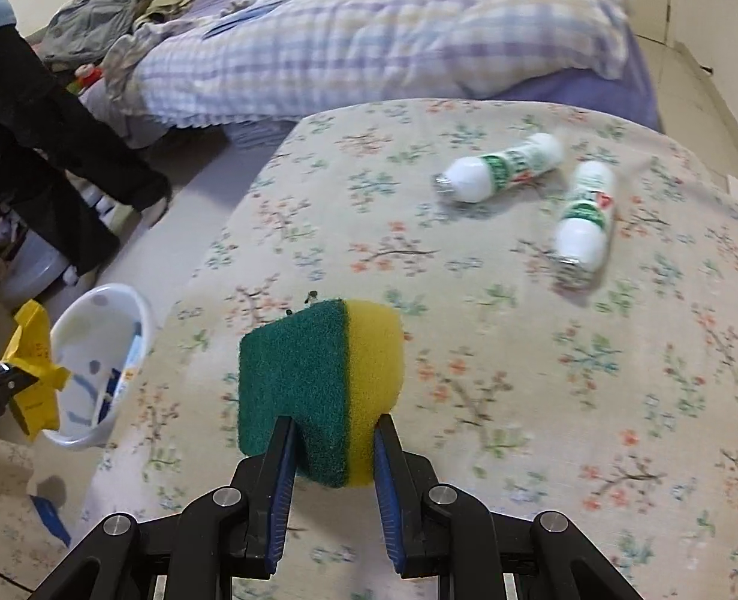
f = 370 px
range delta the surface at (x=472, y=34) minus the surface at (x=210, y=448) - 10.7 cm.
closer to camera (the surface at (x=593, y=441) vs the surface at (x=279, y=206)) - The surface at (x=593, y=441).
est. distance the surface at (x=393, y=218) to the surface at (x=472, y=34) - 24.6 cm.
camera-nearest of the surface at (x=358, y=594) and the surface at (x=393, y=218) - The surface at (x=358, y=594).
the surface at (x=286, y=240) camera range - 29.2 cm.
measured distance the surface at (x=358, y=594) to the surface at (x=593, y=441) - 15.2 cm.
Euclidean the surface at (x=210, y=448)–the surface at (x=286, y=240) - 17.0 cm.
